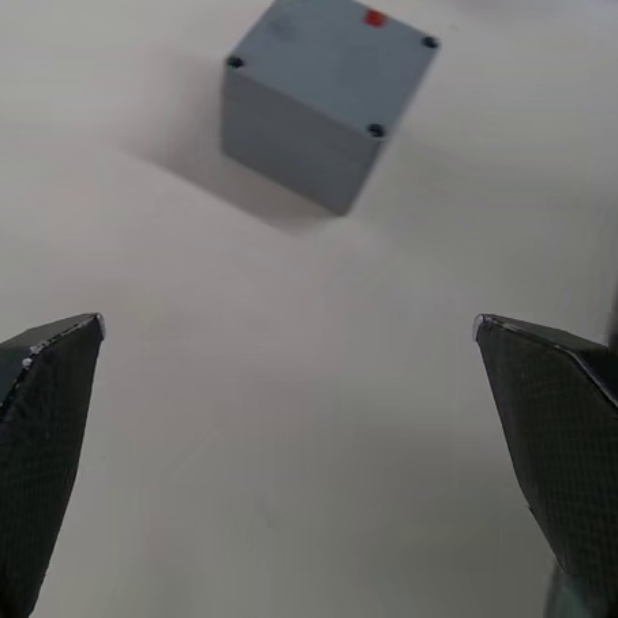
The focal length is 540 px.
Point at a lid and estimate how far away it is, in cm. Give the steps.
Position in the image: (332, 53)
Opposite edges: (257, 21), (413, 90)
Span in pixels = sqrt((413 - 257)**2 + (90 - 21)**2) = 171 px
Physical span ~ 7.6 cm
Distance = focal length * physical span / span in pixels = 540 * 7.6 / 171 = 24.0 cm
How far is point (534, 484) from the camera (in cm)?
8.0
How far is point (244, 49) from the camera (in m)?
0.232
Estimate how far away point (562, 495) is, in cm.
7.3
